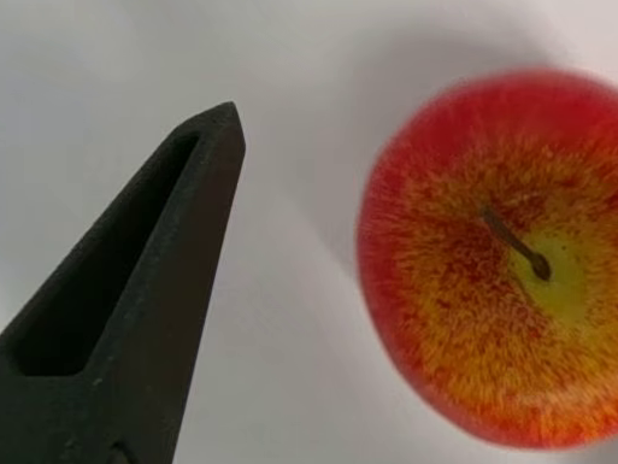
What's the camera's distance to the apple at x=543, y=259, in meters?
Around 0.144 m
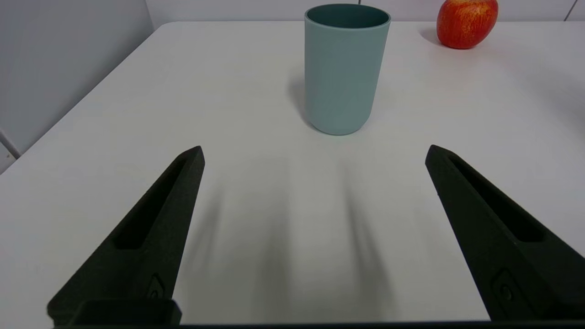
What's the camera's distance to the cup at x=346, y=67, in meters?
Around 0.240 m
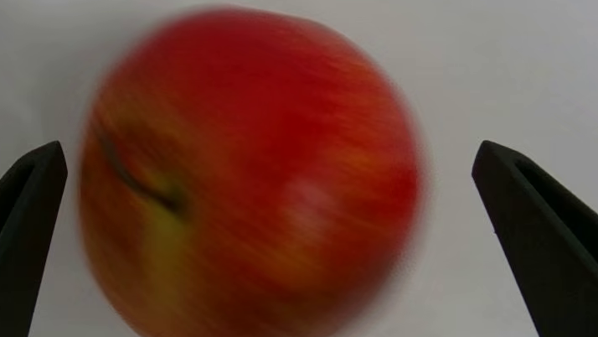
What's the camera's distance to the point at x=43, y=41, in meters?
Around 0.192 m
